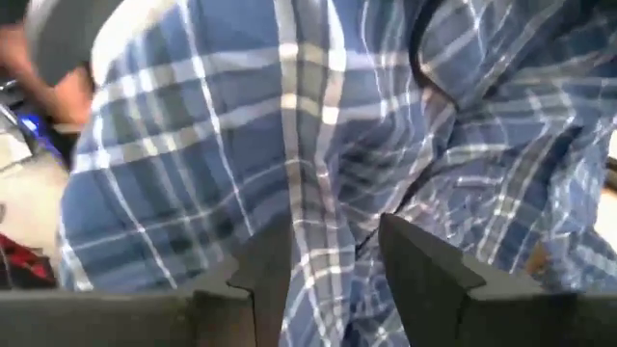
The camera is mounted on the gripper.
(1) Out of point [263, 238] and point [161, 329], which is closer in?
Solution: Pretty sure it's point [161, 329].
(2) Of point [420, 265] and point [123, 307], which sits deeper in the scene?
Solution: Point [420, 265] is more distant.
(3) What's the camera's distance to point [240, 253]? Use m.
Solution: It's roughly 0.073 m from the lens.
(4) Report the depth value at point [430, 309]. Use m.
Solution: Point [430, 309] sits about 0.072 m away.
(5) What distance is point [499, 278] from the camera at? Use m.
Solution: 0.063 m, roughly.
